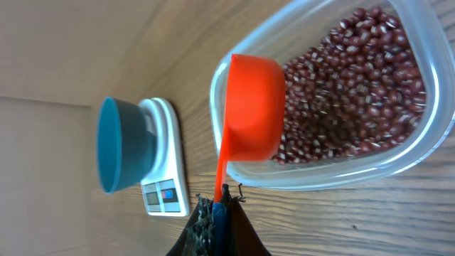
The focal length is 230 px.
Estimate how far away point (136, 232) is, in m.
0.559
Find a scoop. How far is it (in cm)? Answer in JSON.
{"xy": [257, 86], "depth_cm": 11.5}
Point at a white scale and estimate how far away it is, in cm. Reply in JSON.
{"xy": [163, 185], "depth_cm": 40.5}
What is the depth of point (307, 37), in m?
0.173
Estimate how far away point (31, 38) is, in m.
0.570
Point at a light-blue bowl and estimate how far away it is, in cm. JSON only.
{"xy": [125, 141], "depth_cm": 34.0}
